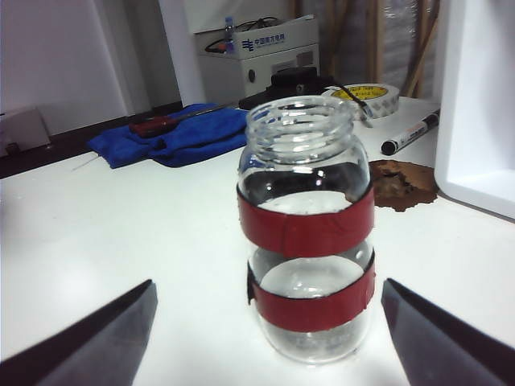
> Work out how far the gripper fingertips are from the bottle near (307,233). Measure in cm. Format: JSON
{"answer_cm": 5.9}
